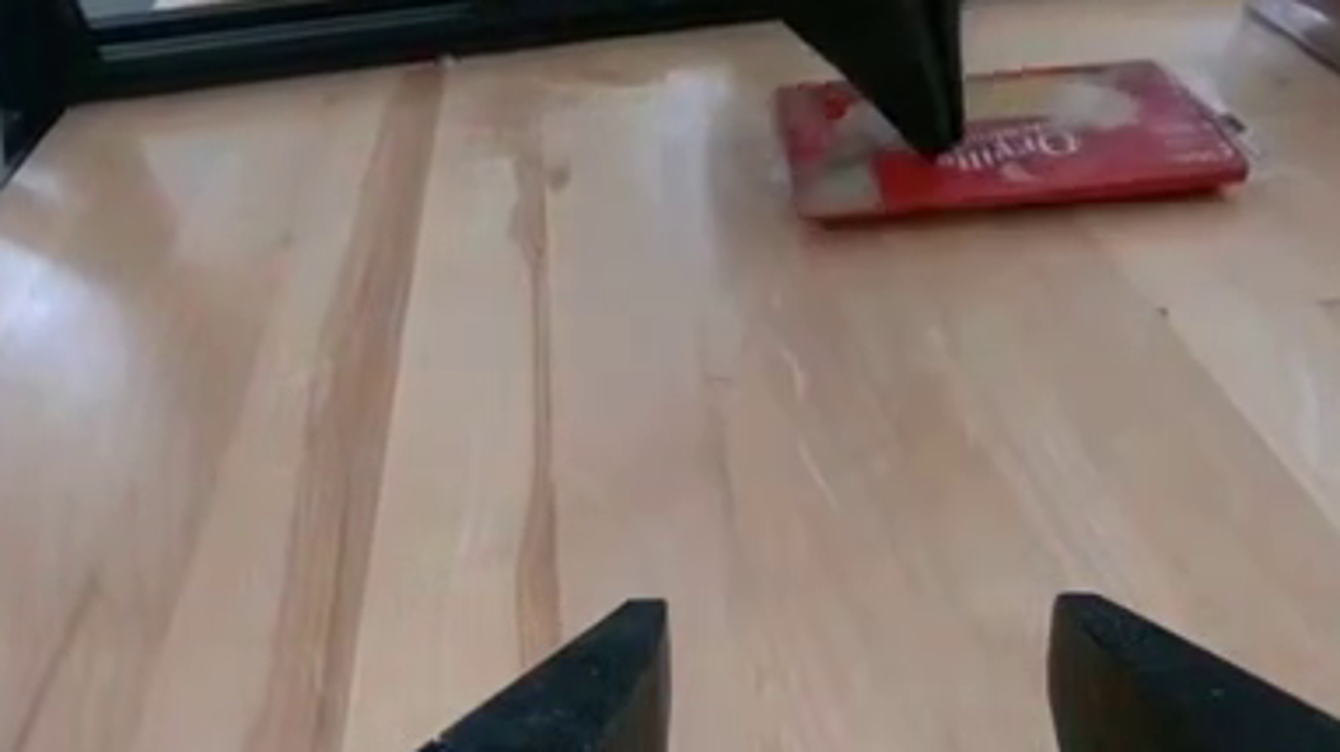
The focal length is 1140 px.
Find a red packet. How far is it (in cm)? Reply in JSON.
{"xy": [1096, 131], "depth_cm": 41.9}
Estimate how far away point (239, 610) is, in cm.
27.2
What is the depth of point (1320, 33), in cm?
48.0
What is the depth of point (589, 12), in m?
0.555
